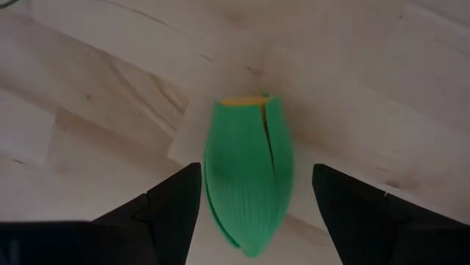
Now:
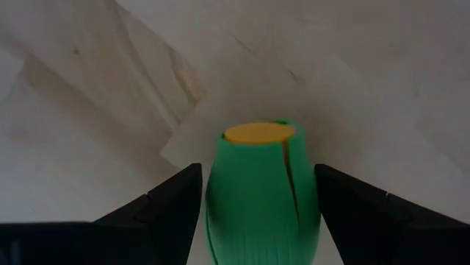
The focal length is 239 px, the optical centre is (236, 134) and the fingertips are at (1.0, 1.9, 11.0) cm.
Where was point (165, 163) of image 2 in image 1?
[171, 163]
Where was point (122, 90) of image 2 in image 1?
[127, 116]
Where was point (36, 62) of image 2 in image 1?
[63, 112]
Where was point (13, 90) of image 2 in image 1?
[52, 138]
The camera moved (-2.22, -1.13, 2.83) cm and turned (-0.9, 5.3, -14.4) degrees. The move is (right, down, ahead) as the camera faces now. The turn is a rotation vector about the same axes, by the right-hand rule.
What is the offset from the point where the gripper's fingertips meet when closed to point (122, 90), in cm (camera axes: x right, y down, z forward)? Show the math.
In image 1: (127, 116)
Lens distortion: small
With the camera's turn undone = (127, 116) rotated by (0.9, -5.3, 14.4) degrees = (108, 81)
Parallax in x = 108 − 122 = -14 px
Pixels from centre = 108 − 236 = -128 px
Depth = (focal length × move right − pixels from centre × move ahead) ÷ parallax = (239 × (-2.22) − (-128) × 2.83) ÷ (-14) = (-530.58 − (-362.24)) ÷ (-14) = -168.34 ÷ (-14) = 12.0 cm
Right of the camera = (x − centre x) × depth ÷ focal length = (122 − 236) × 12.0 ÷ 239 = -5.7 cm
Down from the camera = (y − centre y) × depth ÷ focal length = (90 − 134) × 12.0 ÷ 239 = -2.2 cm
From the fingertips = (right, down, depth) − fingertips = (-5.7, -2.2, 12.0) − (1.0, 1.9, 11.0) = (-6.7, -4.1, 1.0) cm
If I closed now, would that point be between the fingertips? no
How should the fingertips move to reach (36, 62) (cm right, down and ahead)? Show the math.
In image 1: (63, 112)
Lens distortion: small
With the camera's turn undone = (63, 112) rotated by (0.9, -5.3, 14.4) degrees = (39, 58)
Parallax in y = 58 − 62 = -4 px, too small to triangulate
Estimated depth ≈ 12.0 cm
Right of the camera ≈ -10.2 cm
Down from the camera ≈ -3.7 cm
From the fingertips = (right, down, depth) − fingertips = (-10.2, -3.7, 12.0) − (1.0, 1.9, 11.0) = (-11.2, -5.6, 1.0) cm
If I closed now, would that point be between the fingertips? no
